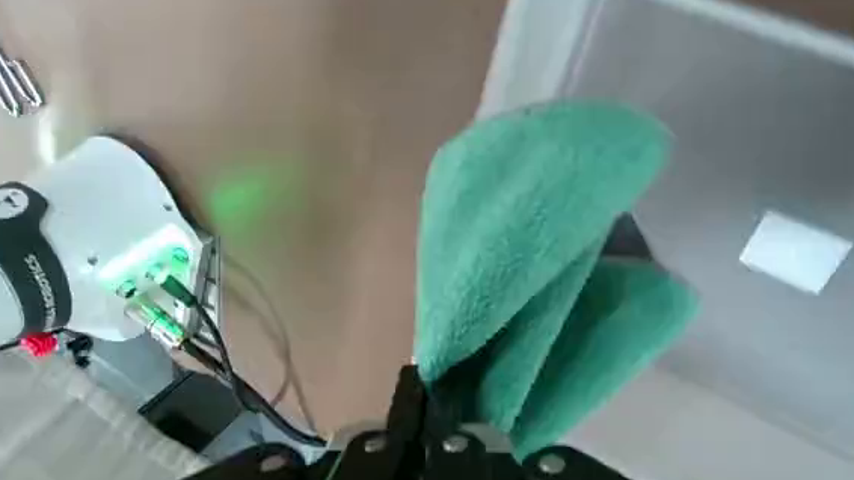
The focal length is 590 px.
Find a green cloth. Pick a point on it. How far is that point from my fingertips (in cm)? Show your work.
Where the fingertips would meet: at (433, 397), depth ≈ 15.6 cm
Green cloth: at (533, 326), depth ≈ 14.8 cm
Forward = object depth - fingertip depth = 14.8 - 15.6 = -0.8 cm
Right of the fingertips ≈ 2.6 cm
Down from the fingertips ≈ -2.0 cm
Total distance = √(forward² + right² + down²) = √((-0.8)² + 2.6² + (-2.0)²) = 3.4 cm
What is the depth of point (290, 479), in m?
0.103
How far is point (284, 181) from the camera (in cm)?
47.5
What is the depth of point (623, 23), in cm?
30.5
